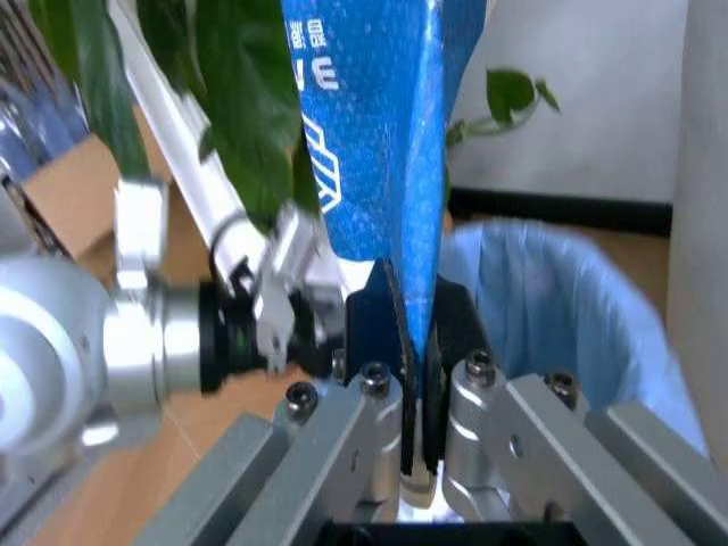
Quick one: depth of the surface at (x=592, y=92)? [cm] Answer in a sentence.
From the viewpoint of this photo, the surface at (x=592, y=92) is 75.9 cm away.
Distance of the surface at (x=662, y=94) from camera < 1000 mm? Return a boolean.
True
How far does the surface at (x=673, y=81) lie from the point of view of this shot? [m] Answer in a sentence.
The surface at (x=673, y=81) appears at a camera distance of 0.659 m.
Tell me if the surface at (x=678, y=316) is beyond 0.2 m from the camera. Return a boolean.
True
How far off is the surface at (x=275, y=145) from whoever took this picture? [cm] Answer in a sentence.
The camera is separated from the surface at (x=275, y=145) by 41.8 cm.
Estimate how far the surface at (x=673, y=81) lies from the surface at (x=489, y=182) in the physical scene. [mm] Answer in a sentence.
The surface at (x=489, y=182) and the surface at (x=673, y=81) sit about 425 mm from each other.
